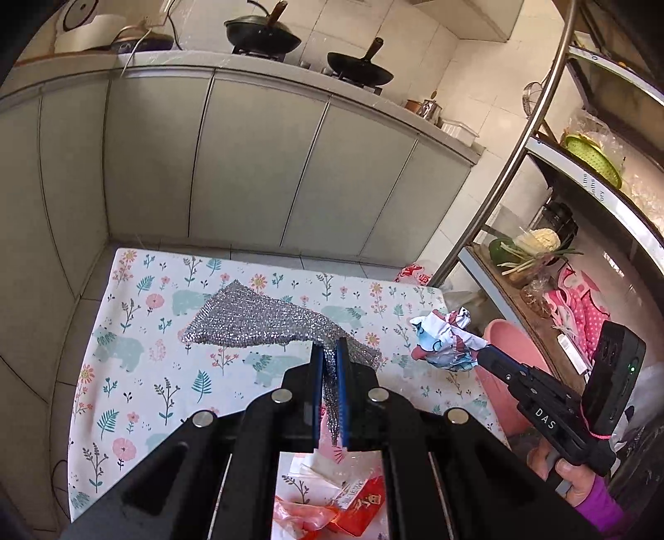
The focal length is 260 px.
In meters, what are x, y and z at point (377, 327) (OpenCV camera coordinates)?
(0.066, 0.062, 0.346)

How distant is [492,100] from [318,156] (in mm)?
997

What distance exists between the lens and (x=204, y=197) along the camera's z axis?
83.3cm

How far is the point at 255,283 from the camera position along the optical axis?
1.044 feet

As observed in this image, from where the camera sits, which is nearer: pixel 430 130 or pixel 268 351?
pixel 268 351

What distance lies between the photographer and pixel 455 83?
1.048 metres

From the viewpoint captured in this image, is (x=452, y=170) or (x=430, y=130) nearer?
(x=430, y=130)

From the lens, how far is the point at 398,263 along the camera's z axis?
1402 millimetres

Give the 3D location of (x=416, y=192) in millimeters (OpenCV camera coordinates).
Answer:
(399, -413, 1081)

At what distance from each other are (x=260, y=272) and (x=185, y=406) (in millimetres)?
195

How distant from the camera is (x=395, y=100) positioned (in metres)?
1.223

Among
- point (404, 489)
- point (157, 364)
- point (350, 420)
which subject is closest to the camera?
point (404, 489)

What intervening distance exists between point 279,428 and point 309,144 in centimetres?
91.9

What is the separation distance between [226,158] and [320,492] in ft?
3.014

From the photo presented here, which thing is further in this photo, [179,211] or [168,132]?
[179,211]

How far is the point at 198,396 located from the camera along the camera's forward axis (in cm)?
19.6

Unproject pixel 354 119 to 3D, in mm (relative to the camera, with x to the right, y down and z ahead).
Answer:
(86, -581, 780)

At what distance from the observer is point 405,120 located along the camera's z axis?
80.8 cm

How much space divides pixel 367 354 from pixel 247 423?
10.3 centimetres

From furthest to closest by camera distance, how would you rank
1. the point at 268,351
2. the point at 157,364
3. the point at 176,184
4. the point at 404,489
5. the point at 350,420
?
the point at 176,184 > the point at 268,351 > the point at 157,364 > the point at 350,420 > the point at 404,489

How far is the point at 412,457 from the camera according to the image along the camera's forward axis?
2.01 inches

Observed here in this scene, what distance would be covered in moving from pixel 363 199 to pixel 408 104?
75.3cm

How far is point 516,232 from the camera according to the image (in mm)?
541
